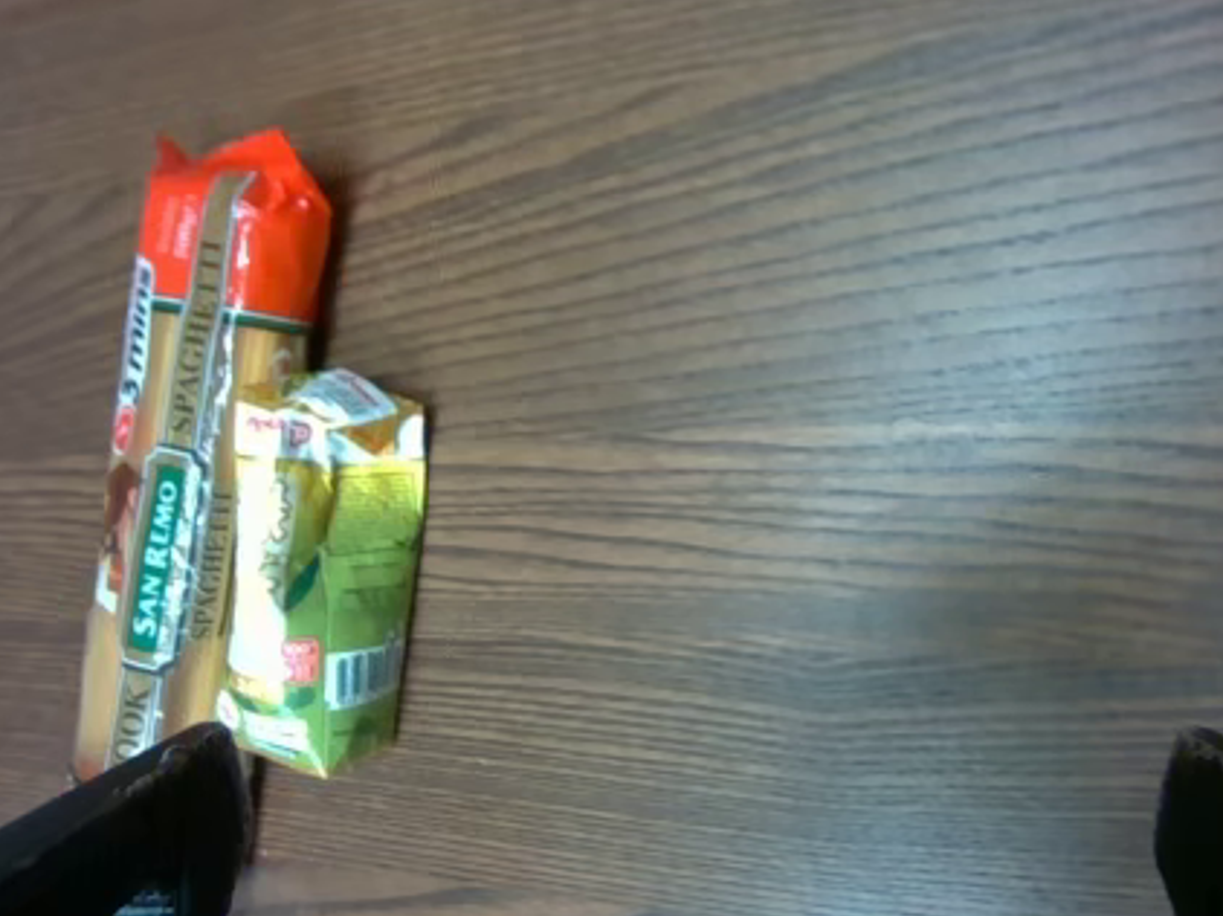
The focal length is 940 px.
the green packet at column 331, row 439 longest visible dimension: 13.7 cm.
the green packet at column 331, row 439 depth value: 32.2 cm.
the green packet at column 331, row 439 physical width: 5.9 cm.
